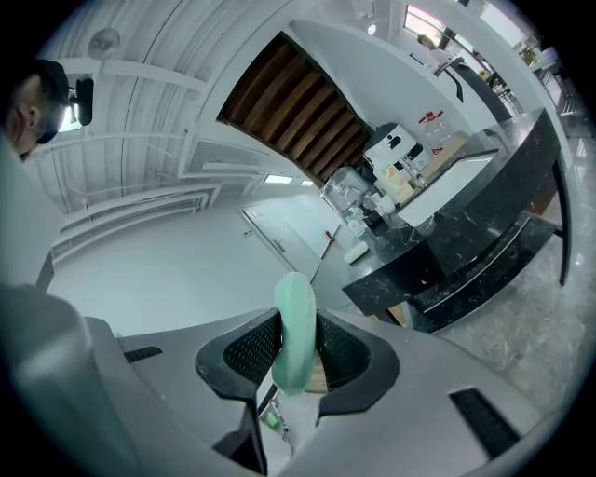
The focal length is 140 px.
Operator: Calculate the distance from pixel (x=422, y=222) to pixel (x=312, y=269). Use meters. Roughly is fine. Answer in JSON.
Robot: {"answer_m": 2.6}
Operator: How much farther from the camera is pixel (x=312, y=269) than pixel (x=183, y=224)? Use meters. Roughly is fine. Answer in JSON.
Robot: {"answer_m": 1.2}
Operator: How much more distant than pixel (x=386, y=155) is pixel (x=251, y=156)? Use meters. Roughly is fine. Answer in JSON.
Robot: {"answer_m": 1.0}
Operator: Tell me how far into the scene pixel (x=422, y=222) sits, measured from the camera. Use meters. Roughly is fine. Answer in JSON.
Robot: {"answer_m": 0.3}
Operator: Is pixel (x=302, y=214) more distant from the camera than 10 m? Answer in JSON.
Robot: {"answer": false}
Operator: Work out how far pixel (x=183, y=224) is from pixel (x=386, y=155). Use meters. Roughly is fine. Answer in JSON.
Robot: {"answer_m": 2.7}
